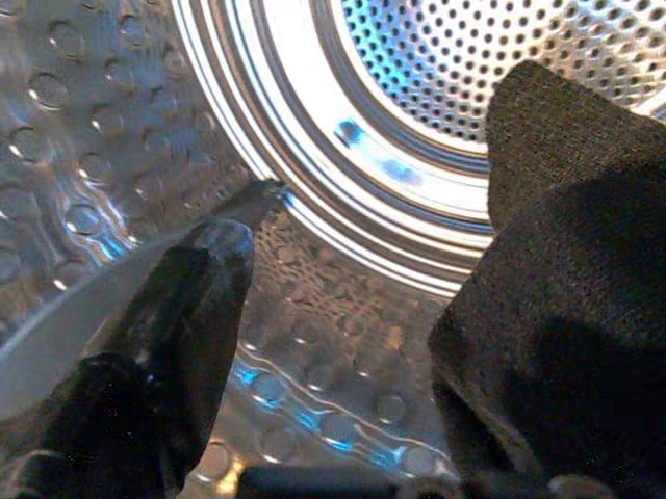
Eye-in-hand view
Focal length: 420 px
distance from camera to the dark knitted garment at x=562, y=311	0.071 m.
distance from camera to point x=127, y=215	0.343 m.
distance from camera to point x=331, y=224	0.458 m.
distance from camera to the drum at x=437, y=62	0.408 m.
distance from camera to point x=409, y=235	0.451 m.
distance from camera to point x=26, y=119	0.289 m.
